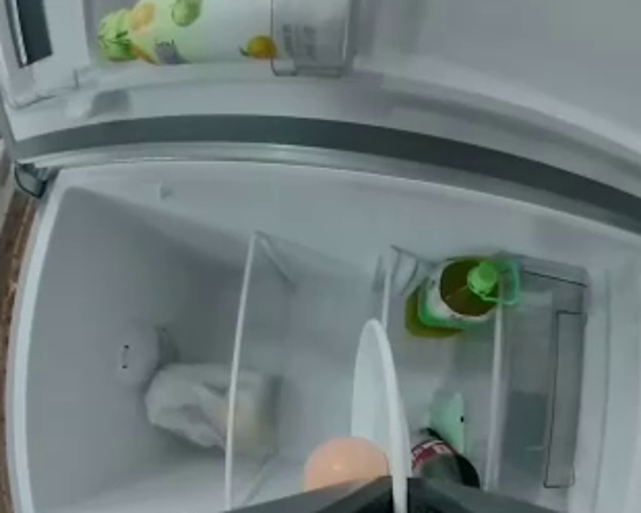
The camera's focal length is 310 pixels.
The point at (x=495, y=174) or the point at (x=449, y=327): which one is farther away from the camera?
Answer: The point at (x=449, y=327).
For this image, determine the depth of the point at (x=247, y=292). (Unit: mm)
Answer: 460 mm.
Is it the point at (x=276, y=58) or the point at (x=451, y=334) that's farther from the camera?
Answer: The point at (x=451, y=334).
Camera-to-point at (x=147, y=495) range? (Unit: mm)
Answer: 391 mm.
How far from the camera would you say the point at (x=369, y=259) is? (Unit: mm)
Answer: 522 mm.
